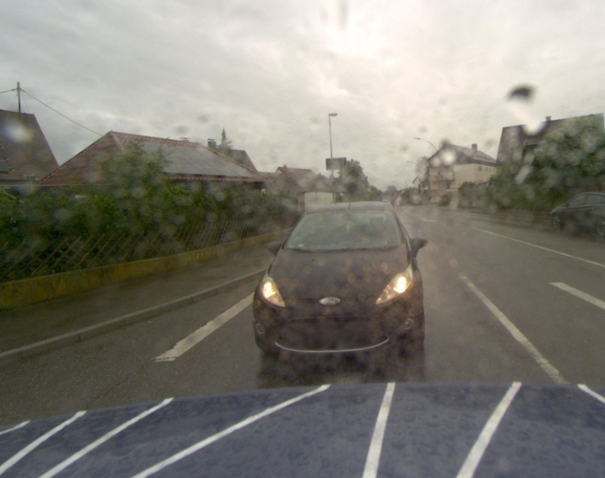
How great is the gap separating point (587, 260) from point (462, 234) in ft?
21.5

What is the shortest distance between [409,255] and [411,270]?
16cm

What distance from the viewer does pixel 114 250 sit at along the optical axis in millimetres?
8000

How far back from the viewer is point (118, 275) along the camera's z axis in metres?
8.01

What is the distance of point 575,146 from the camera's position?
55.9 feet

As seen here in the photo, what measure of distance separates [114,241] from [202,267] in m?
2.18

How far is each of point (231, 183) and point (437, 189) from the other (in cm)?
5461

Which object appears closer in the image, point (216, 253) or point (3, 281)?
point (3, 281)

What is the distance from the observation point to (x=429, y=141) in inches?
1929

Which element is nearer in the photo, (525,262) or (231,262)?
(525,262)

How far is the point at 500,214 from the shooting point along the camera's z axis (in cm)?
2278

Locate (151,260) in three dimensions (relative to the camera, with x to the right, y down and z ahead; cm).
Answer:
(-296, 38, 888)

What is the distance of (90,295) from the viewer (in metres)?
7.66

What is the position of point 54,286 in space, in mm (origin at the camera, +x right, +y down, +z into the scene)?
(-3762, 686, 7222)

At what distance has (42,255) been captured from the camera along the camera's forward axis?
7329 mm

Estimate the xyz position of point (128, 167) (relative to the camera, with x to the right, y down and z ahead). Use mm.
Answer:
(-4924, -2213, 12542)

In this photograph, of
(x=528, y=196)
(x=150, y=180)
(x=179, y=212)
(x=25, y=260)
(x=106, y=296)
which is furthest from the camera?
(x=528, y=196)

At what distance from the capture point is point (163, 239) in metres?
8.75

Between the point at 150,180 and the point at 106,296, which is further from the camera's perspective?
the point at 150,180

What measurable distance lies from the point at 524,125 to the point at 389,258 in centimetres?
4092

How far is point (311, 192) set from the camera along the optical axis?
37.7m

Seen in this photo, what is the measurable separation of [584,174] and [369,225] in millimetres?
19059

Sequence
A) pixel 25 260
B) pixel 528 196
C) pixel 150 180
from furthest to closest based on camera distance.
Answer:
pixel 528 196 > pixel 150 180 > pixel 25 260
